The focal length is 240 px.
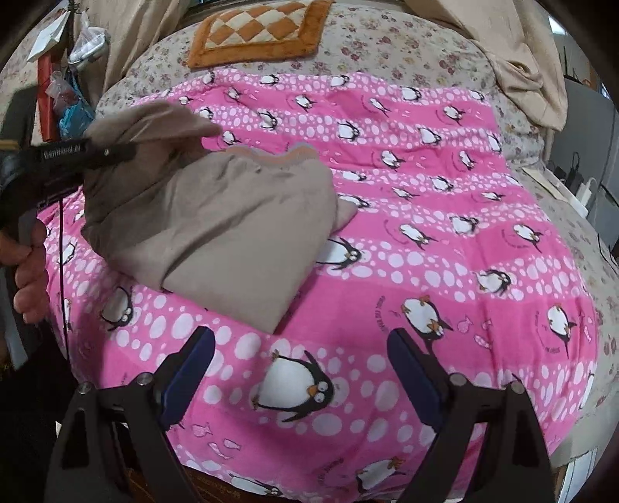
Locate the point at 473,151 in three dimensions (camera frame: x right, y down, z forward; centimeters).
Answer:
(38.8, -25.1, 37.7)

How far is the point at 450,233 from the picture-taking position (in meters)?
0.292

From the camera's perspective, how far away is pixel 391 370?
0.475 feet

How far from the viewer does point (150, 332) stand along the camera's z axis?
0.563ft

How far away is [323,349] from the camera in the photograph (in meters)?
0.164

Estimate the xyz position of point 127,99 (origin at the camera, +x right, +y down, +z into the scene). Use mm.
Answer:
(-656, -627, 553)

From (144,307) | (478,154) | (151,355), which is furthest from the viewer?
(478,154)

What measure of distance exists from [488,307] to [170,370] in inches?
9.84

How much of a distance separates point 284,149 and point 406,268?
15.86 inches

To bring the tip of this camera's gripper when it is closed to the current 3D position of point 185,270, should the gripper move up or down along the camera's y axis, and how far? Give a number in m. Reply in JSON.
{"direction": "up", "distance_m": 0.031}

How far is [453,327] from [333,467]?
14.7 cm

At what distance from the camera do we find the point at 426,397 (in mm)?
65

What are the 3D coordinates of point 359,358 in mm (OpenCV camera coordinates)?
(42, 67, 155)

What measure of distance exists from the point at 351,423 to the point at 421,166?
1.610 feet

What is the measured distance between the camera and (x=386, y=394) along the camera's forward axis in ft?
0.437

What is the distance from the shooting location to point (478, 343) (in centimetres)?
15.4

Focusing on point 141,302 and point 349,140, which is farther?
point 349,140

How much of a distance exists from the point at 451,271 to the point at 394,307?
0.094 m

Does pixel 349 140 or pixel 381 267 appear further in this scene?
pixel 349 140

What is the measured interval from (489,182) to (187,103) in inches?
30.92

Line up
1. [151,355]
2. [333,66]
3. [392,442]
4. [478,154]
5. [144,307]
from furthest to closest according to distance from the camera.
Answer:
[333,66]
[478,154]
[144,307]
[151,355]
[392,442]

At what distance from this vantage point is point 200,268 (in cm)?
17.8

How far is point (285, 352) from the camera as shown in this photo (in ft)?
0.542

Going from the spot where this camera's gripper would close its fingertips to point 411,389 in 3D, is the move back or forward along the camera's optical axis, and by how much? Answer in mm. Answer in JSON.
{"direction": "back", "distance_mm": 52}

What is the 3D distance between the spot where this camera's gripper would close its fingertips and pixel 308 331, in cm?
5.1

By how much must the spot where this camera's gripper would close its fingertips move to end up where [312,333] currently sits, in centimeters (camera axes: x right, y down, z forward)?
(0.9, 1.6, 4.6)
